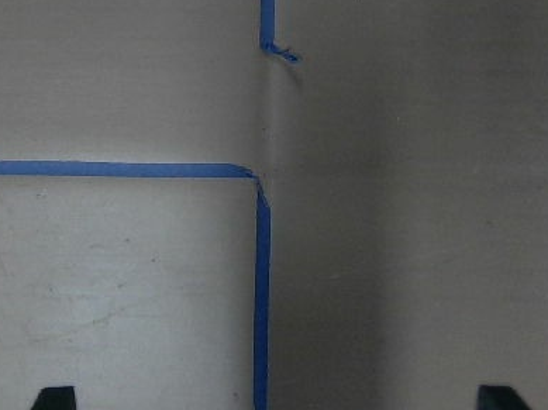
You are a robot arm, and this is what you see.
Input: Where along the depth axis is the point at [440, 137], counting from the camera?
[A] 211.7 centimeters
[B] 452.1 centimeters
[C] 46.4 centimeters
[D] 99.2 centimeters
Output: [C]
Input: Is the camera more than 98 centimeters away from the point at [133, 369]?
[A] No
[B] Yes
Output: [A]
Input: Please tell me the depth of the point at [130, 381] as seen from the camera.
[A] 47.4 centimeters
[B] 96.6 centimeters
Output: [A]
